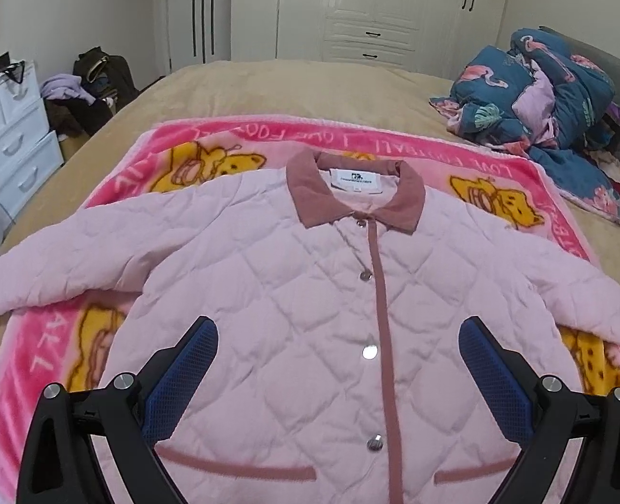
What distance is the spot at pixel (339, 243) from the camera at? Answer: 39.2 centimeters.
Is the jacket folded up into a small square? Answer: No, it is spread out flat with its sleeves extended.
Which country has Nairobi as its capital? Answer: Kenya
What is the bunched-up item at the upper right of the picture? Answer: Blue bedding with a flamingo print
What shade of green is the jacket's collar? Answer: It's dusty pink, not green.
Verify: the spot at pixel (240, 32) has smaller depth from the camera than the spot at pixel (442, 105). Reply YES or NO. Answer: NO.
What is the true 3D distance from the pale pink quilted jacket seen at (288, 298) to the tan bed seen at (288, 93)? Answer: 85.1 centimeters.
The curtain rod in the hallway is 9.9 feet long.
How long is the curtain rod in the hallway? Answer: The curtain rod in the hallway is 9.9 feet long.
